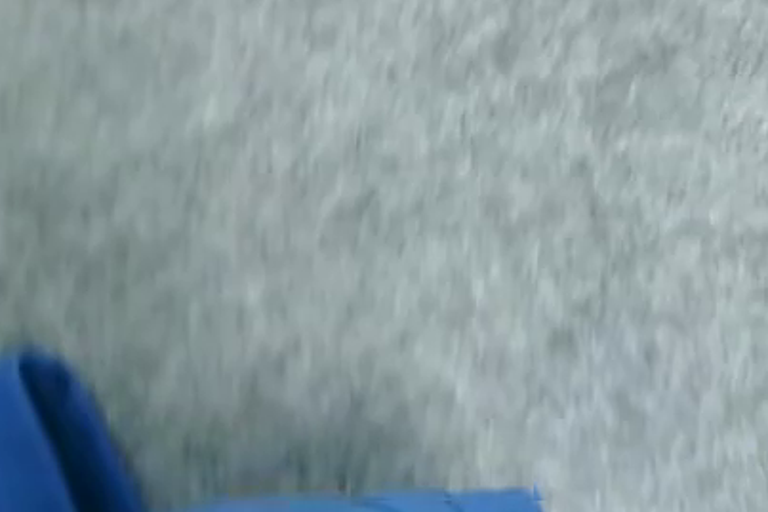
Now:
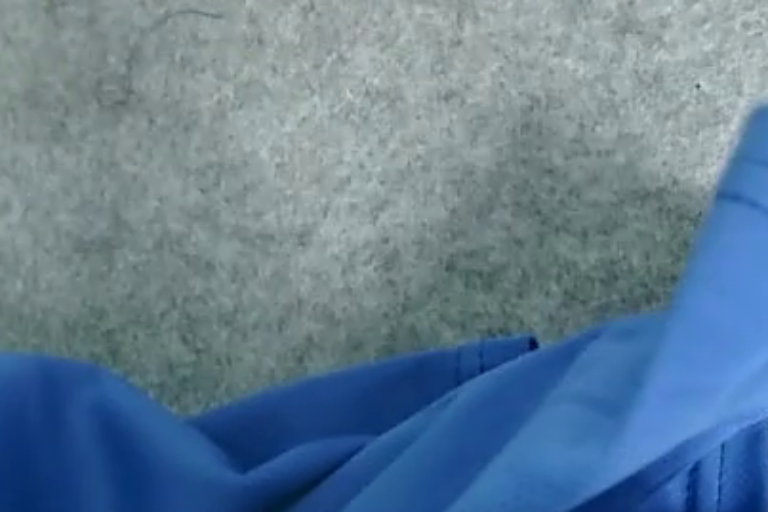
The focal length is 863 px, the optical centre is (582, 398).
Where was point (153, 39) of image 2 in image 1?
out of view
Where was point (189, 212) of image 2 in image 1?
out of view
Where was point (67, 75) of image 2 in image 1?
out of view
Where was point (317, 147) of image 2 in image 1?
out of view
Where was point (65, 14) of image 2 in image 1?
out of view
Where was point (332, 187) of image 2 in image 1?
out of view
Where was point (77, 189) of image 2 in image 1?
out of view
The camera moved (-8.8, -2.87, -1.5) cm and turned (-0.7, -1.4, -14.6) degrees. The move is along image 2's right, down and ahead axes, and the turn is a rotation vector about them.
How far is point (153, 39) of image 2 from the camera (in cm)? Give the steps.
Match in image 1: out of view, so can't triangulate
Estimated depth ≈ 21.7 cm
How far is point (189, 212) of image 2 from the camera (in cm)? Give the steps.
Match in image 1: out of view, so can't triangulate
Estimated depth ≈ 21.1 cm
